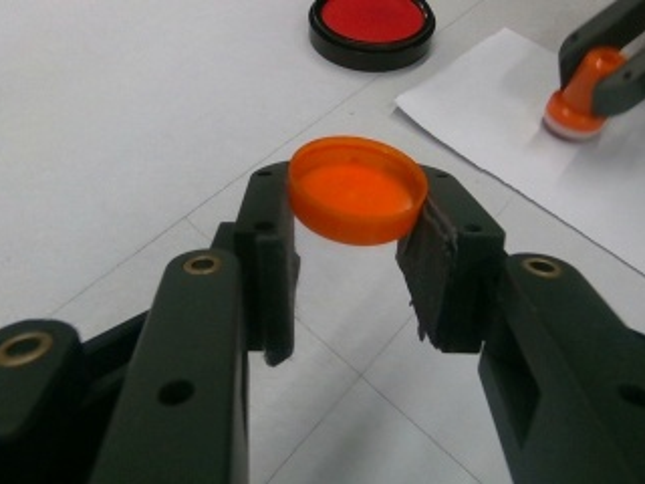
Input: Grasp planning: width of the orange cap @ 357,186 in centimetres? Answer in JSON.
Output: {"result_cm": 2.6}
Input: which of the paper @ 643,186 and the orange cap @ 357,186 does the camera see from farther away
Answer in JSON.
Output: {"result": "paper"}
